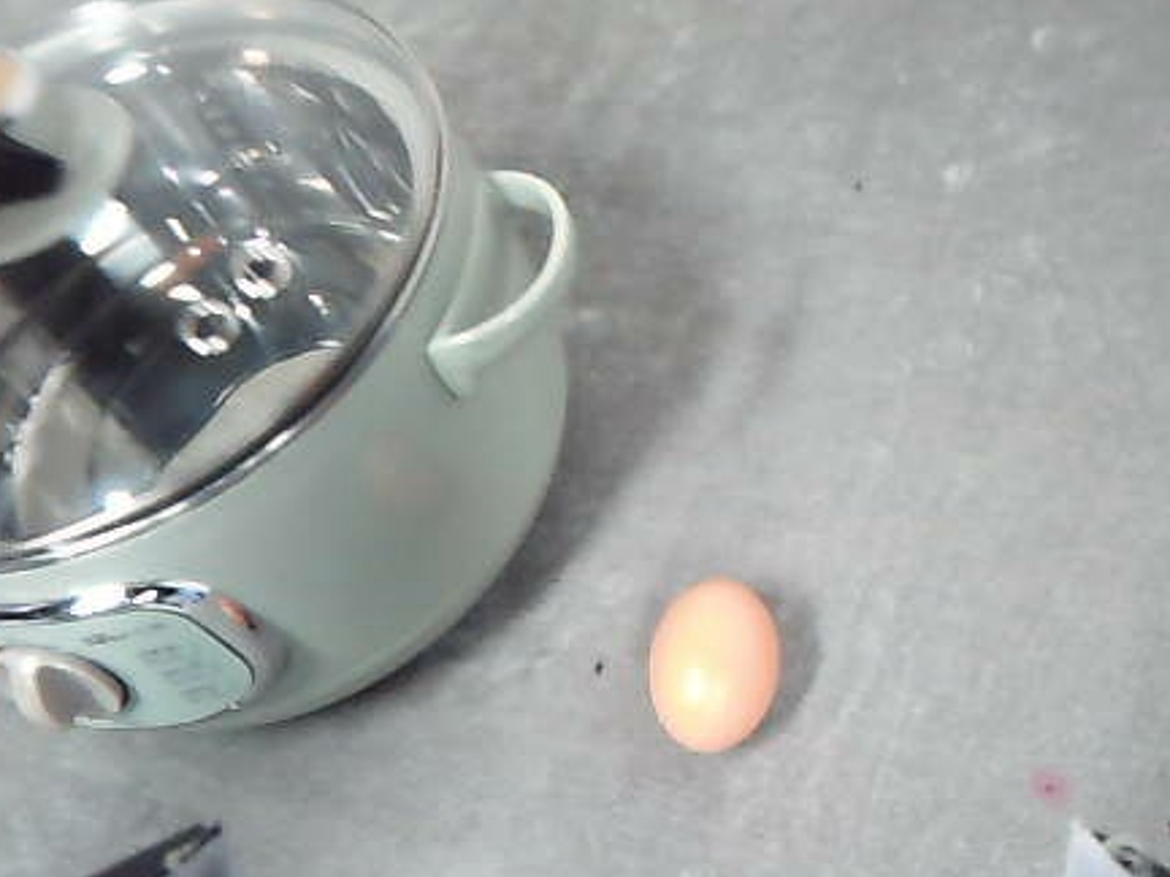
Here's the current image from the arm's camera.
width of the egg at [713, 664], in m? 0.044 meters
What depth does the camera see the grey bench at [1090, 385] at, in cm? 43.8 centimeters
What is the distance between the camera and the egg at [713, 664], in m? 0.384 meters
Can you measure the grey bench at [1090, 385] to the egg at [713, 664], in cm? 17.6 centimeters
